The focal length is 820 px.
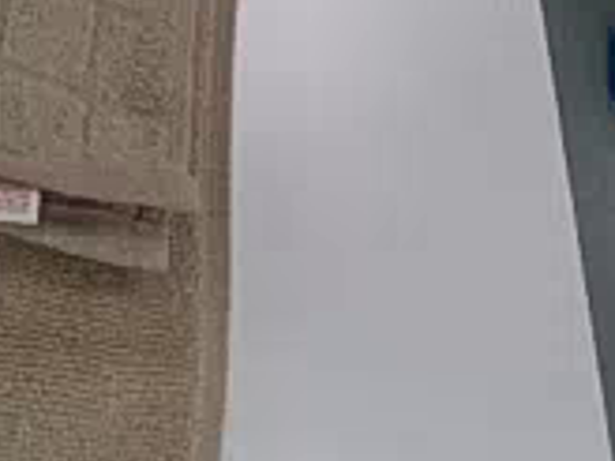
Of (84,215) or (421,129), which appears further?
(421,129)

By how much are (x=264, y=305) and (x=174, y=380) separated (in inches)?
2.08

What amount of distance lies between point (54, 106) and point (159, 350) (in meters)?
0.075

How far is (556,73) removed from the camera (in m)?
1.840

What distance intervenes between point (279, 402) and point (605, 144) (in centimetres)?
176.4

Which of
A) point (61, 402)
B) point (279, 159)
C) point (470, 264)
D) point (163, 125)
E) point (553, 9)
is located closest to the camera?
point (61, 402)

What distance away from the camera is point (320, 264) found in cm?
29.3

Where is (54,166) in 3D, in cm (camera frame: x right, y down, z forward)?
(-6.8, -1.7, 21.1)

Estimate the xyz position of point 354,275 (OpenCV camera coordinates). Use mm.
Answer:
(16, 16, 301)

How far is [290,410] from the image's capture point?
10.74 inches

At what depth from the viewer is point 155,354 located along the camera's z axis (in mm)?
229

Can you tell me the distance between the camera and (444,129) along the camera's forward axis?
1.132 feet

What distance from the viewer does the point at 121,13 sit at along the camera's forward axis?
0.790ft

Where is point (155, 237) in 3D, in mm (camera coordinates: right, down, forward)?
(-43, 2, 229)

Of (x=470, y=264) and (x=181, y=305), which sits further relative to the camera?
(x=470, y=264)

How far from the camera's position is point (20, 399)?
20.6 cm

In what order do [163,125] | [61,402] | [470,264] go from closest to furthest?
[61,402] < [163,125] < [470,264]

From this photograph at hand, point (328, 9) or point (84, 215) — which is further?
point (328, 9)

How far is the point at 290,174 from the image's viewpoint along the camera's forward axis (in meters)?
0.294

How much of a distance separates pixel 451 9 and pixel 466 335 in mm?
144

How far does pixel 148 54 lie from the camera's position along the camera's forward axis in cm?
24.3

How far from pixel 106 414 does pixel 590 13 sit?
6.501 ft
